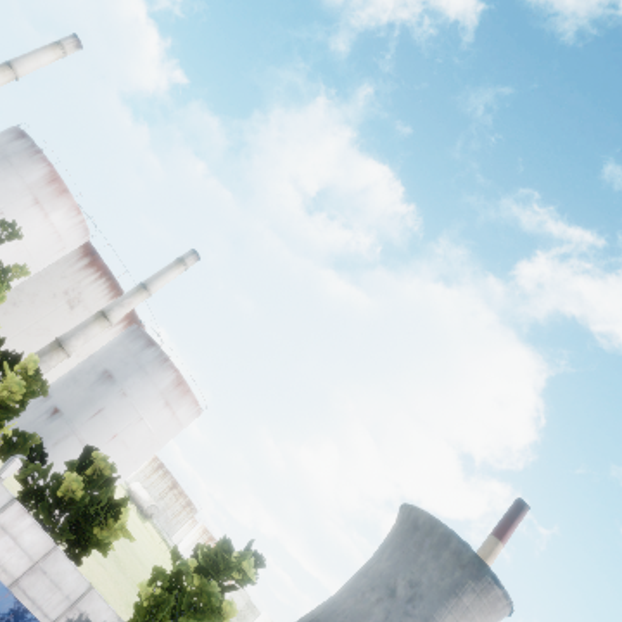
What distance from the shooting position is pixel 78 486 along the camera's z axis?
27045 millimetres

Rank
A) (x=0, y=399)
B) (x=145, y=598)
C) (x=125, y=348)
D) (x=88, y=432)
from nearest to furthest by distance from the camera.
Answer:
(x=0, y=399)
(x=145, y=598)
(x=88, y=432)
(x=125, y=348)

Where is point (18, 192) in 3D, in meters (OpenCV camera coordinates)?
(-25.57, -10.45, 45.41)

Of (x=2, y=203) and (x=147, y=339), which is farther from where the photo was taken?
(x=147, y=339)

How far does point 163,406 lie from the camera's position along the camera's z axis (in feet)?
196

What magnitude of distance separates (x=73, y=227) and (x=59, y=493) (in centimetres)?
3030

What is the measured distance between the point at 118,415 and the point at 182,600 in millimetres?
31186

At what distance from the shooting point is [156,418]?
5956cm

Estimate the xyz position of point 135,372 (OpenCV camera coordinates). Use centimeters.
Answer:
(-1876, 593, 5883)

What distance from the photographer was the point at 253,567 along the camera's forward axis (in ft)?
102

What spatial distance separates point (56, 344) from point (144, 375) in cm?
1017

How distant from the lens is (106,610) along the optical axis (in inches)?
1046

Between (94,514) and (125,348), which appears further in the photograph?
(125,348)

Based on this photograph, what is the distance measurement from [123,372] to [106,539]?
3310 cm

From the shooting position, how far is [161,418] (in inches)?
2360

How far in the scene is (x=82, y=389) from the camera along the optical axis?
5752 cm

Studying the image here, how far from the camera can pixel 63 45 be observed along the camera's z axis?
45511mm

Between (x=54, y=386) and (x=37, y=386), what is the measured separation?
3857cm

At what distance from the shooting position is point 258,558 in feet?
103

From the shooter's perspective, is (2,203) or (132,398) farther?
(132,398)

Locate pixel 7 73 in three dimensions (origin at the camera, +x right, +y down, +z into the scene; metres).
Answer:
(-26.28, -20.55, 43.47)

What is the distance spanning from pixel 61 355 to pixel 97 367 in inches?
295

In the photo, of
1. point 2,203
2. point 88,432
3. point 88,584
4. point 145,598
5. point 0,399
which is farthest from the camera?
point 88,432
